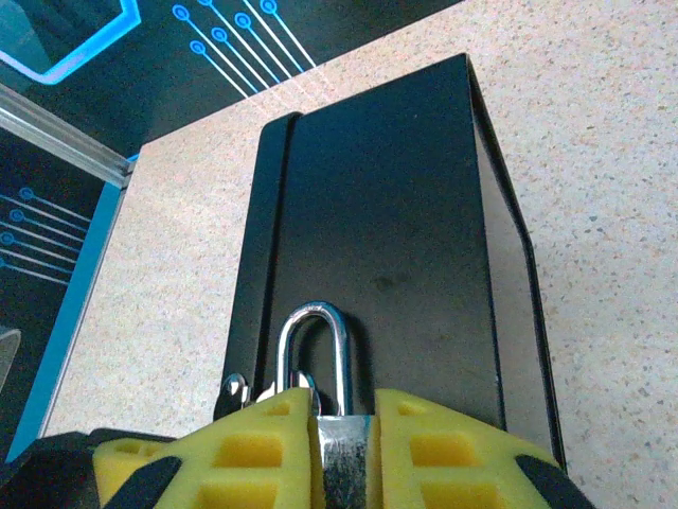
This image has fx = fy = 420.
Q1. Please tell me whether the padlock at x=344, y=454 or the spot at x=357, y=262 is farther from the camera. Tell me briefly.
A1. the spot at x=357, y=262

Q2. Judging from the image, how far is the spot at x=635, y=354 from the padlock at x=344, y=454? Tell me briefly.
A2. Somewhere around 8.4 in.

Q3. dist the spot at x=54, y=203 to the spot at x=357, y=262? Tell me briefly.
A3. They're about 27.4 in apart.

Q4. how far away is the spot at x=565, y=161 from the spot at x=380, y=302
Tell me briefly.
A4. 9.2 in

